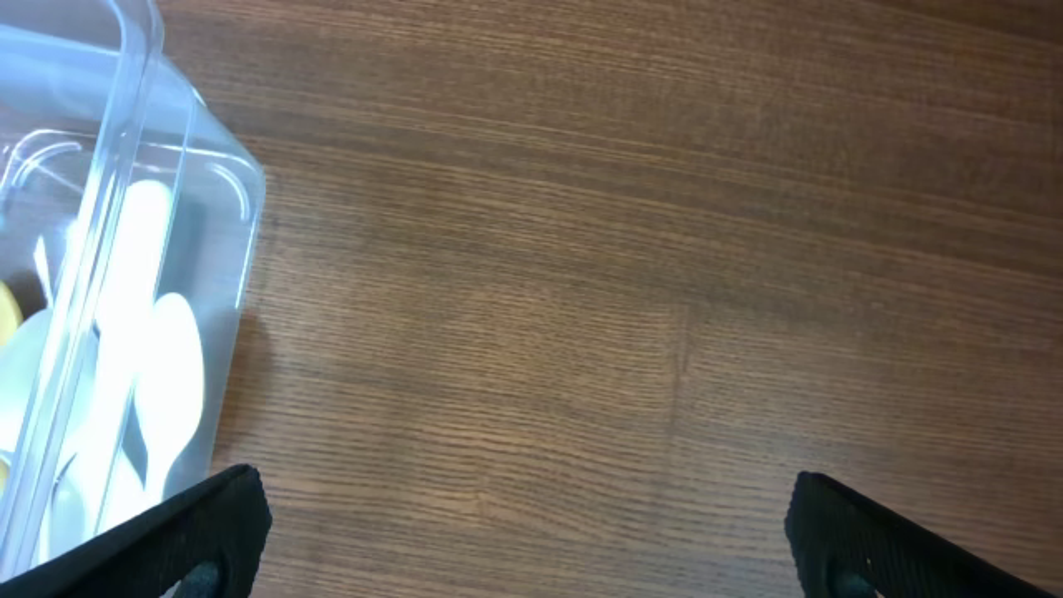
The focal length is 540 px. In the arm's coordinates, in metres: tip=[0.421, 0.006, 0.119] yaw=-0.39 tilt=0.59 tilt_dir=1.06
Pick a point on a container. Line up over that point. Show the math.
Container: pixel (112, 132)
Spot straight below the gripper: (501, 431)
Error right in the picture ~ -0.100 m
Error up in the picture ~ 0.079 m
Picture right, in the arm's axes = (cos(yaw), sin(yaw)) = (cos(-0.39), sin(-0.39)) = (0.925, -0.380)
Picture up, in the arm's axes = (-sin(yaw), cos(yaw)) = (0.380, 0.925)
Move = error right * picture right + error up * picture up = -0.100 * (0.925, -0.380) + 0.079 * (0.380, 0.925) = (-0.062, 0.111) m
New position = tip + move = (0.421, 0.006) + (-0.062, 0.111) = (0.359, 0.117) m
Distance to move = sqrt((-0.062)**2 + 0.111**2) = 0.127 m
Lined up before moving (within 0.02 m)? 0.127 >= 0.02, so no
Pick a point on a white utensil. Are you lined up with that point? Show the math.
White utensil: pixel (168, 399)
Spot straight below the gripper: (501, 431)
Error right in the picture ~ -0.124 m
Error up in the picture ~ 0.013 m
Picture right, in the arm's axes = (cos(yaw), sin(yaw)) = (cos(-0.39), sin(-0.39)) = (0.925, -0.380)
Picture up, in the arm's axes = (-sin(yaw), cos(yaw)) = (0.380, 0.925)
Move = error right * picture right + error up * picture up = -0.124 * (0.925, -0.380) + 0.013 * (0.380, 0.925) = (-0.110, 0.059) m
New position = tip + move = (0.421, 0.006) + (-0.110, 0.059) = (0.311, 0.065) m
Distance to move = sqrt((-0.110)**2 + 0.059**2) = 0.125 m
Lined up (within 0.02 m)? 0.125 >= 0.02, so no
